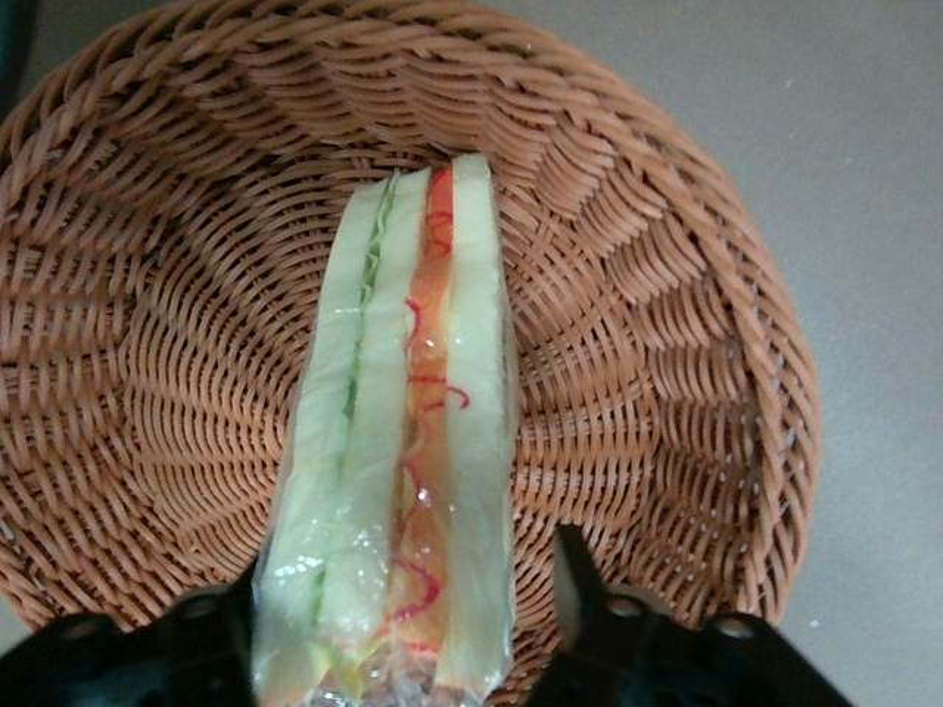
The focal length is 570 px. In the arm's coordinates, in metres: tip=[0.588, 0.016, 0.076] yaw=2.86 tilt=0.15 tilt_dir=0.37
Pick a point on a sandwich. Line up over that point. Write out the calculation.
Sandwich: pixel (395, 444)
Where the gripper would land: (433, 544)
Offset right in the picture ≈ -0.002 m
Offset up in the picture ≈ 0.042 m
Picture right, in the arm's axes = (cos(yaw), sin(yaw)) = (cos(2.86), sin(2.86)) = (-0.961, 0.278)
Picture up, in the arm's axes = (-sin(yaw), cos(yaw)) = (-0.278, -0.961)
Move = offset right · picture right + offset up · picture up = -0.002 · (-0.961, 0.278) + 0.042 · (-0.278, -0.961) = (-0.010, -0.041) m
Goal = tip + move = (0.588, 0.016) + (-0.010, -0.041) = (0.578, -0.025) m
Distance to move = √((-0.010)² + (-0.041)²) = 0.042 m
Lined up already (within 0.02 m)? 0.042 ≥ 0.02, so no
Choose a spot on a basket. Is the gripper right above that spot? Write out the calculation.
Basket: pixel (693, 326)
Where the gripper would land: (433, 544)
Offset right in the picture ≈ 0.075 m
Offset up in the picture ≈ 0.057 m
Picture right, in the arm's axes = (cos(yaw), sin(yaw)) = (cos(2.86), sin(2.86)) = (-0.961, 0.278)
Picture up, in the arm's axes = (-sin(yaw), cos(yaw)) = (-0.278, -0.961)
Move = offset right · picture right + offset up · picture up = 0.075 · (-0.961, 0.278) + 0.057 · (-0.278, -0.961) = (-0.088, -0.034) m
Goal = tip + move = (0.588, 0.016) + (-0.088, -0.034) = (0.500, -0.018) m
Distance to move = √((-0.088)² + (-0.034)²) = 0.094 m
Lined up (within 0.02 m)? 0.094 ≥ 0.02, so no
